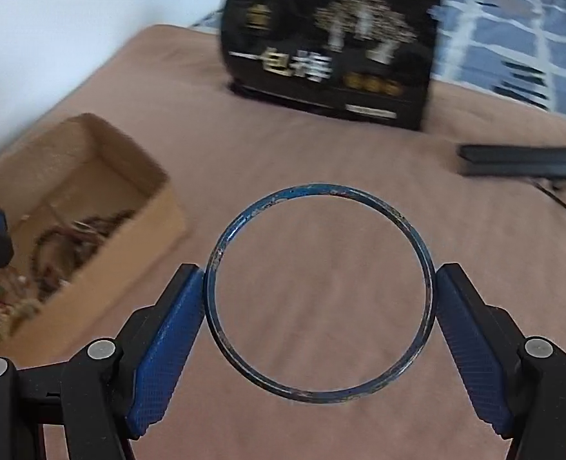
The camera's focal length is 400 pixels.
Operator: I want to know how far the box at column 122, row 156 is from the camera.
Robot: About 13.8 inches
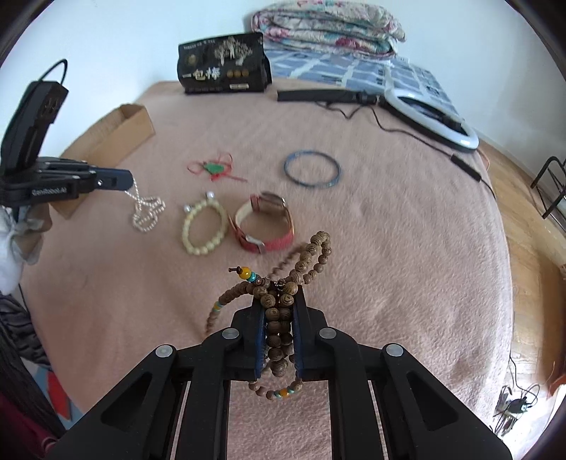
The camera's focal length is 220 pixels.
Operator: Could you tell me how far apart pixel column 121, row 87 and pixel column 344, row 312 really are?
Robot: About 31.9 inches
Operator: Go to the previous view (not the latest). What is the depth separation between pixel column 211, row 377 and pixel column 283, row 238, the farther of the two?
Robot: About 2.6 inches
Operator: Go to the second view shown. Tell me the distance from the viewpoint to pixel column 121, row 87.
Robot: About 17.0 inches
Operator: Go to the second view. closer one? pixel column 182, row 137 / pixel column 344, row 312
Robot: Pixel column 344, row 312
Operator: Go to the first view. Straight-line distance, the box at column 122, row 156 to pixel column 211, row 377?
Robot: About 8.5 inches
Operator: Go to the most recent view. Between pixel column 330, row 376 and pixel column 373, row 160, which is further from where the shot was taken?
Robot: Pixel column 373, row 160
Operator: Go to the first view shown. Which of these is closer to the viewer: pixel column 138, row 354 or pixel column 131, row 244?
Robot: Pixel column 138, row 354
